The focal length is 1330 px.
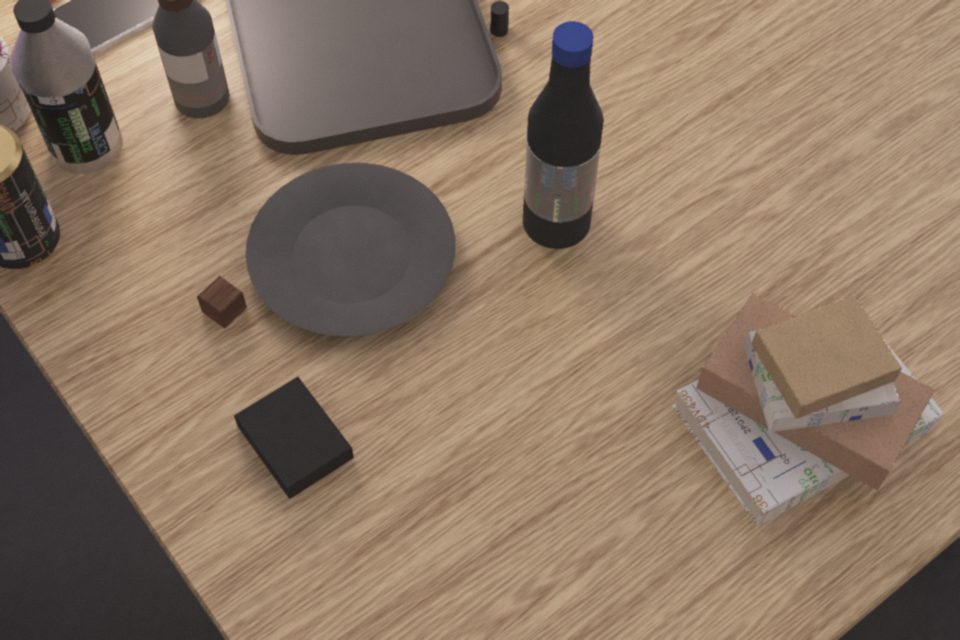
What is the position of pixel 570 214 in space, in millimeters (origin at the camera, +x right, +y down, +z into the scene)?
(75, -88, 1109)

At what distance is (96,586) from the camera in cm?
193.0

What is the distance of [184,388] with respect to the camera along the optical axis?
107.9cm

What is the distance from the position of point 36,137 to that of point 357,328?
0.37 meters

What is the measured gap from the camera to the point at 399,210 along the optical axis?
1.16m

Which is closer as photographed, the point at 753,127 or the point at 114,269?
the point at 114,269

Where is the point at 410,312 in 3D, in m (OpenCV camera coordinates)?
(-0.057, -0.006, 1.099)

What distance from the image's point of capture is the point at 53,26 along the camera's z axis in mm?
1074

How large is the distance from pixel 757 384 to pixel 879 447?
0.326ft

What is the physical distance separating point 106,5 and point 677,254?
0.60m

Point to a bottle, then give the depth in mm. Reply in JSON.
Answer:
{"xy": [64, 90], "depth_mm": 1100}

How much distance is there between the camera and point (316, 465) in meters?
1.02

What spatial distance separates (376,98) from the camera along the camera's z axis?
1234 mm

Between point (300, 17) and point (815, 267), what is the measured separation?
1.781ft

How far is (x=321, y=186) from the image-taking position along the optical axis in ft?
3.84

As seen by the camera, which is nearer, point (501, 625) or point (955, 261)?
point (501, 625)

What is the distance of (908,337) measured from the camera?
3.628 feet

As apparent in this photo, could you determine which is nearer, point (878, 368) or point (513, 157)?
point (878, 368)
